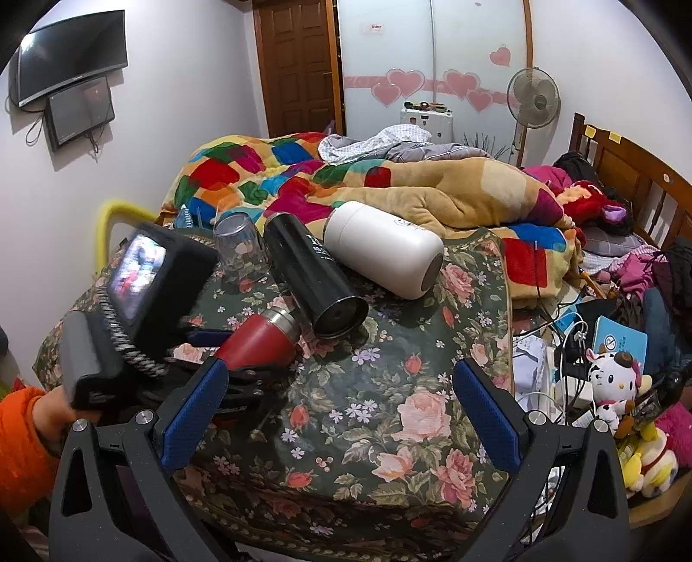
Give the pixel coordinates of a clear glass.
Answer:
(240,251)

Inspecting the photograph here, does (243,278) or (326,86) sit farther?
(326,86)

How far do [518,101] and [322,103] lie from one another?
1921 millimetres

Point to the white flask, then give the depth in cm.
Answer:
(383, 249), 28.6 cm

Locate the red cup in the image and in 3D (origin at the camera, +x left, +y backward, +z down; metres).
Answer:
[260, 342], at (0.072, -0.240, 0.052)

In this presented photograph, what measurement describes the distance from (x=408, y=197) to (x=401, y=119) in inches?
52.38

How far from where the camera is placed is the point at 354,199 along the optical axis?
699 millimetres

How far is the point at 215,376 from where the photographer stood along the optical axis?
0.101m

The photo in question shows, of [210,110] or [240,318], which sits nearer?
[240,318]

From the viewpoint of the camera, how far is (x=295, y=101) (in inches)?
91.25

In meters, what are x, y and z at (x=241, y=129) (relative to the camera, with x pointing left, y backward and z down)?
(0.963, -2.247, -1.591)

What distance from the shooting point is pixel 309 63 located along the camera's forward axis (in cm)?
198.7

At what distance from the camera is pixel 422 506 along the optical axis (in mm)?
164

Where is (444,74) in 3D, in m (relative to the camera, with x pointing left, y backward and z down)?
(-0.812, -1.423, -1.599)

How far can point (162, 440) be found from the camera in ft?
0.199

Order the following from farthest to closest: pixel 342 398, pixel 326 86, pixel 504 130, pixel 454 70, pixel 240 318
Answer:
1. pixel 326 86
2. pixel 504 130
3. pixel 454 70
4. pixel 240 318
5. pixel 342 398

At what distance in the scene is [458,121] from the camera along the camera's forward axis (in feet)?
5.429

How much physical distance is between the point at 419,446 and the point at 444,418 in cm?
3.8

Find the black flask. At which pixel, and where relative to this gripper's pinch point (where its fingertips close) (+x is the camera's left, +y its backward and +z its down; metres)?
(314, 283), offset (0.025, -0.145, -0.039)

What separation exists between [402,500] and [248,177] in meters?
0.939

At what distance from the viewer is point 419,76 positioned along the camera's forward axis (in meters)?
1.493
